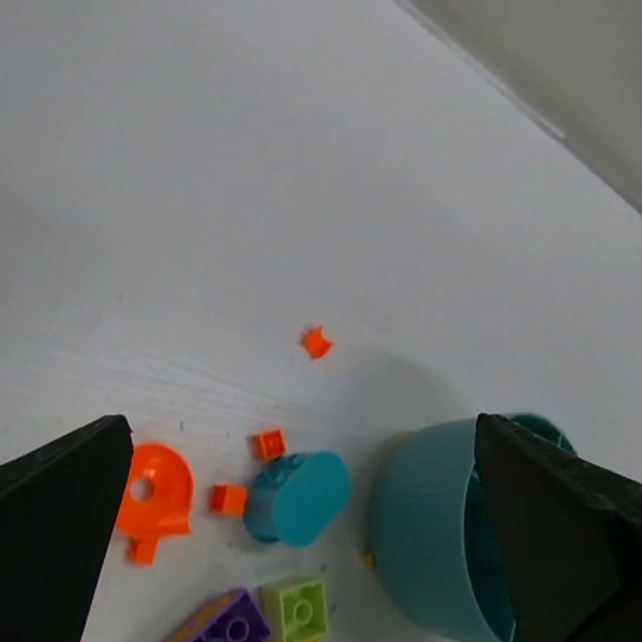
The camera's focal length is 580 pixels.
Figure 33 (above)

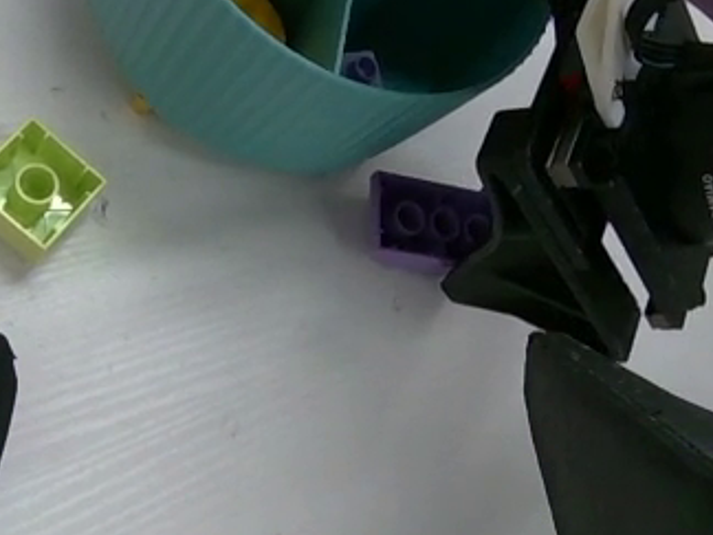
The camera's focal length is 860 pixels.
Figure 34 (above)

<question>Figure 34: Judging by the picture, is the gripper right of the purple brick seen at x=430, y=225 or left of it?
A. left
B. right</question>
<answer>A</answer>
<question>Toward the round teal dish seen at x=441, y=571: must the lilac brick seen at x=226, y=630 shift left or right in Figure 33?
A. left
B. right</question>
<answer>B</answer>
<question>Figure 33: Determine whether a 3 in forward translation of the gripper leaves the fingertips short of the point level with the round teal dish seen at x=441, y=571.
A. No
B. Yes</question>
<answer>A</answer>
